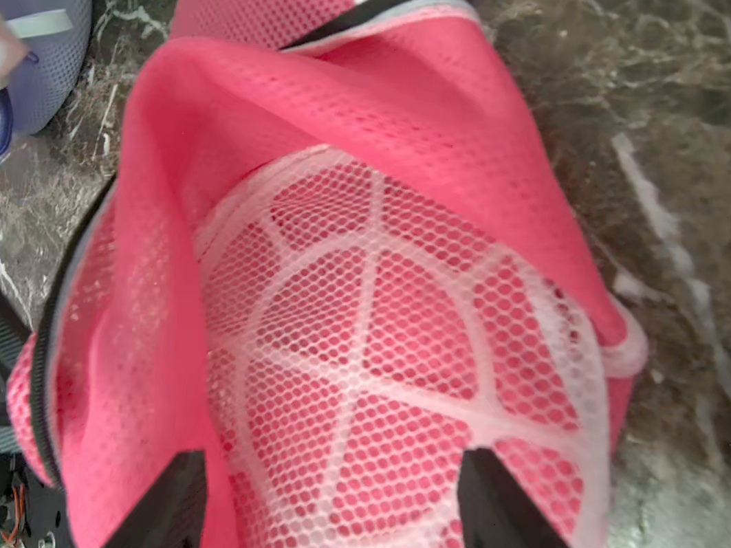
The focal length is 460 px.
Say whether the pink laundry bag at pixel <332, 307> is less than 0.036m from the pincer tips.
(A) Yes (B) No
(B)

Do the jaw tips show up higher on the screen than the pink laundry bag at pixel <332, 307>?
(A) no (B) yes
(A)

